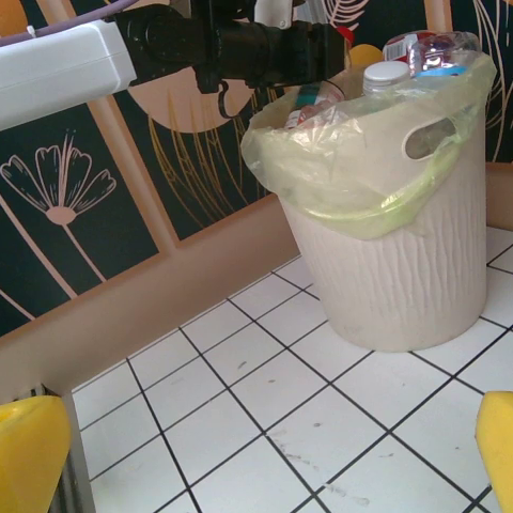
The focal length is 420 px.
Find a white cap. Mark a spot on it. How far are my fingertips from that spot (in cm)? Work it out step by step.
Where the fingertips would meet: at (271, 416), depth ≈ 9.3 cm
White cap: at (385, 74), depth ≈ 35.9 cm
Ahead = object depth − fingertip depth = 35.9 − 9.3 = 26.6 cm
Right of the fingertips ≈ 10.3 cm
Down from the fingertips ≈ -19.4 cm
Straight-line distance = √(ahead² + right² + down²) = √(26.6² + 10.3² + (-19.4)²) = 34.5 cm
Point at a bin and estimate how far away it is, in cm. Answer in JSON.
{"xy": [397, 267], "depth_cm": 44.1}
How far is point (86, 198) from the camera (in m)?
0.686
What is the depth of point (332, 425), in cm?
46.2
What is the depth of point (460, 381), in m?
0.460
